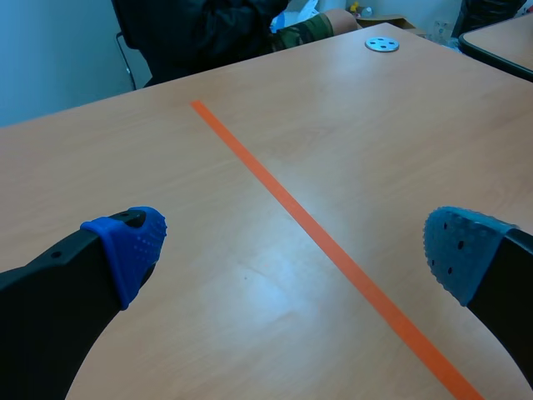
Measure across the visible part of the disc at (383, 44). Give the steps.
Real span ≈ 7.1 cm
Edges: (365, 44), (398, 44)
Span in the image = 398 − 365 = 33 px
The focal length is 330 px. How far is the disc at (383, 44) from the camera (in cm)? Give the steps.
Depth = focal length × real span ÷ span in the image = 330 × 7.1 ÷ 33 = 71.0 cm
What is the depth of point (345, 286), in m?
0.334
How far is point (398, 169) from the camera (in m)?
0.442
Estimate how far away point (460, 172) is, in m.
0.439
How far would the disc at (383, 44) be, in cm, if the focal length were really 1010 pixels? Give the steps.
Depth = focal length × real span ÷ span in the image = 1010 × 7.1 ÷ 33 = 217.3 cm
